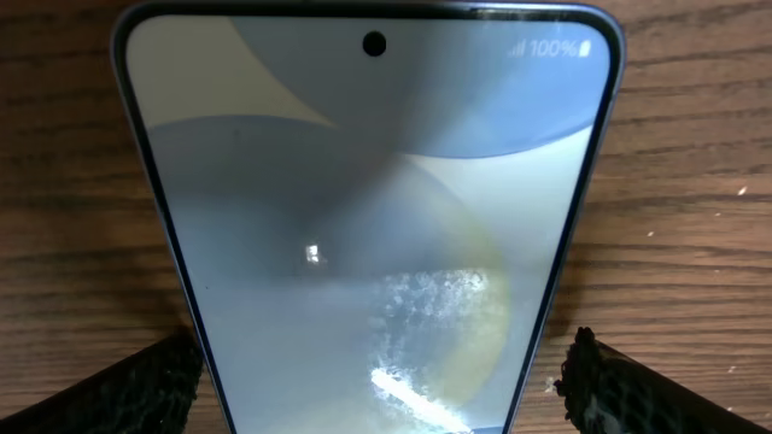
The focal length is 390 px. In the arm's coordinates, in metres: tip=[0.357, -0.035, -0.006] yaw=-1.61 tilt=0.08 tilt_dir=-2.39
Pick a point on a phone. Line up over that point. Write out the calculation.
Phone: pixel (370, 134)
Spot straight below the gripper: (383, 356)
Gap right in the image ~ -0.002 m
Gap up in the image ~ 0.056 m
Image right, in the arm's axes = (cos(yaw), sin(yaw)) = (cos(-1.61), sin(-1.61)) = (-0.039, -0.999)
Image up, in the arm's axes = (-sin(yaw), cos(yaw)) = (0.999, -0.039)
Move = gap right * image right + gap up * image up = -0.002 * (-0.039, -0.999) + 0.056 * (0.999, -0.039) = (0.056, 0.000) m
Target = tip + move = (0.357, -0.035) + (0.056, 0.000) = (0.413, -0.035) m
Distance to move = sqrt(0.056**2 + 0.000**2) = 0.056 m
Lined up already (within 0.02 m)? 0.056 >= 0.02, so no
